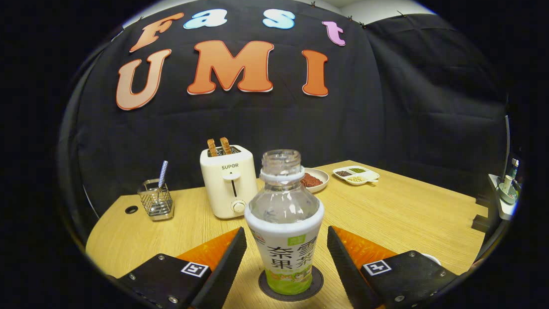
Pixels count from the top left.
- How far is the cream toaster seen at column 228, row 185 from where the picture was taken in centimeters? No need to be exact.
- 31 cm
- The point at column 408, row 186 vs the uncapped bottle seen at column 285, row 225: is the first one nearer the camera? Yes or no?
- No
- How far is the point at column 299, row 191 from where the picture was taken in centimeters? No need to be exact.
- 11 cm
- depth of the point at column 349, row 135
Give it in centimeters. No need to be exact.
- 85 cm
- Distance of the point at column 423, row 152 from the lens in centimeters? No need to be exact.
- 74 cm
- Between the point at column 410, row 92 and the point at column 259, row 263, what's closest to the camera?
- The point at column 259, row 263
- What's the distance to the point at column 288, row 222 from the camera position in centimeters? No need to be exact.
- 9 cm
